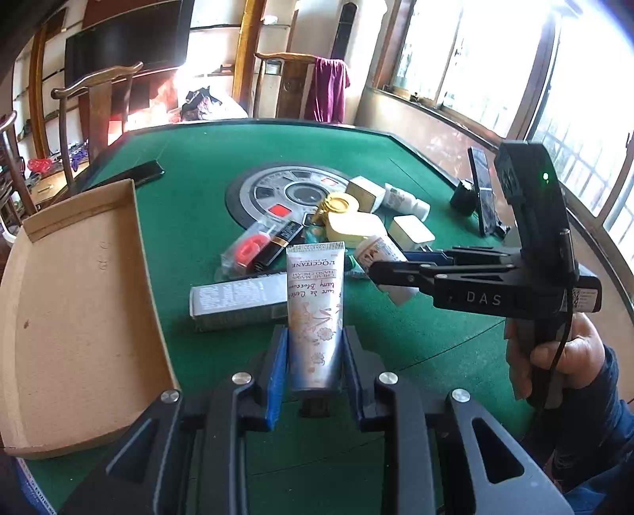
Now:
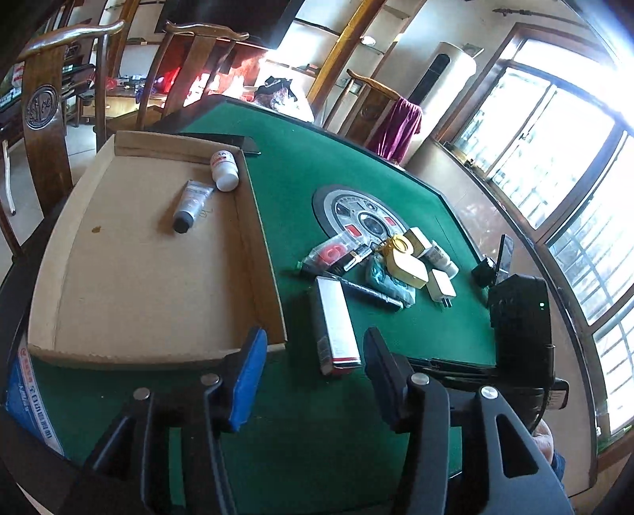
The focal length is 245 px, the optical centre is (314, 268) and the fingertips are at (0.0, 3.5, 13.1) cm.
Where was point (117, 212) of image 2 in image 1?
[39, 299]
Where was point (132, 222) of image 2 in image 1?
[50, 304]
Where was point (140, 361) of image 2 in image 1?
[82, 441]
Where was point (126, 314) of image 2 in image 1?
[64, 398]
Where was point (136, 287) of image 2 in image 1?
[63, 368]
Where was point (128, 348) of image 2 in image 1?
[73, 431]
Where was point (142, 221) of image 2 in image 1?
[56, 300]
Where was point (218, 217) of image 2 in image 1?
[118, 262]
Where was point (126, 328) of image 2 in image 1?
[66, 412]
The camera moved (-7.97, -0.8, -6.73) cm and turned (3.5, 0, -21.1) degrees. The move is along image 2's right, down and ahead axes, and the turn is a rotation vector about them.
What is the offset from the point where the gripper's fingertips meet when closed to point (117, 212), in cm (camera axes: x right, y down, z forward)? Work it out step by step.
Same point in image 1: (39, 299)
Lens distortion: too large to triangulate
Estimated depth ≈ 19.8 cm
Right of the camera ≈ -21.5 cm
Down from the camera ≈ -6.2 cm
Offset = (right, down, depth) − fingertips = (-21.5, -6.2, 19.8) − (0.0, 3.5, 13.1) = (-21.5, -9.7, 6.7) cm
Would closing now pinch that exact spot? no
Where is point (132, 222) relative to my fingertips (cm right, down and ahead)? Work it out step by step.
Same point in image 1: (50, 304)
Lens distortion: too large to triangulate
Estimated depth ≈ 20.3 cm
Right of the camera ≈ -19.2 cm
Down from the camera ≈ -4.9 cm
Offset = (right, down, depth) − fingertips = (-19.2, -4.9, 20.3) − (0.0, 3.5, 13.1) = (-19.2, -8.4, 7.2) cm
Would closing now pinch that exact spot? no
